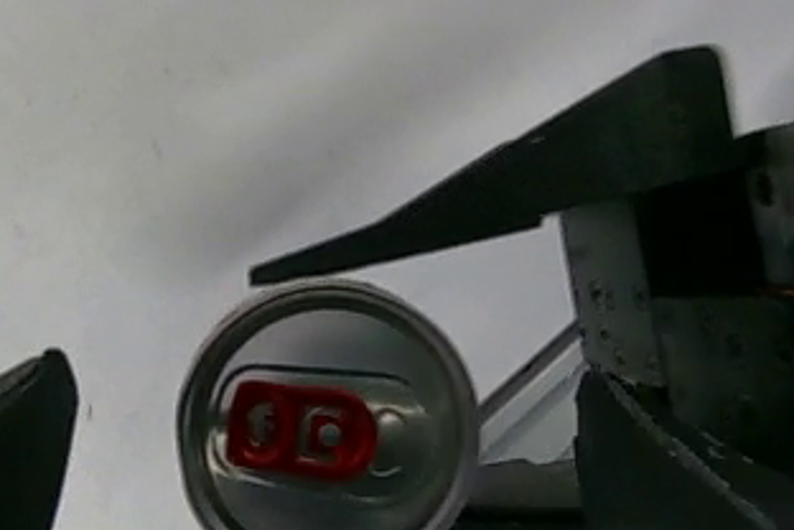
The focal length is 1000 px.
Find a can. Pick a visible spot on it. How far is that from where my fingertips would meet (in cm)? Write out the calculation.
Where the fingertips would meet: at (323, 387), depth ≈ 14.9 cm
Can: at (329, 414), depth ≈ 16.9 cm
Ahead = object depth - fingertip depth = 16.9 - 14.9 = 2.0 cm
Right of the fingertips ≈ 0.0 cm
Down from the fingertips ≈ 0.7 cm
Distance = √(ahead² + right² + down²) = √(2.0² + 0.0² + 0.7²) = 2.1 cm
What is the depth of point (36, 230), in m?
0.388
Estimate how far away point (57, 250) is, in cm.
39.1
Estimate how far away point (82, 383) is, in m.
0.397
